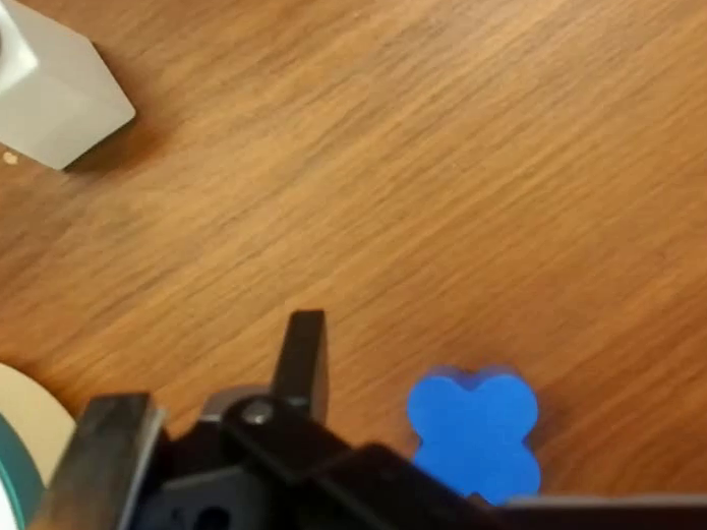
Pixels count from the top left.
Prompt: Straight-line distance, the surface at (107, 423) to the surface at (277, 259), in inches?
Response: 5.8

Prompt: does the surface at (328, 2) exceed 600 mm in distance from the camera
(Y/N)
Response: N.

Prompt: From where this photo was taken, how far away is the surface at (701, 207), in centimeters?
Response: 23.1

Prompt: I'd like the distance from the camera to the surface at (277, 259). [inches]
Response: 10.1

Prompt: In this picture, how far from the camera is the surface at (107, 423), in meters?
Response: 0.110

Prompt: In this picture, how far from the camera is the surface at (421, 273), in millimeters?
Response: 247

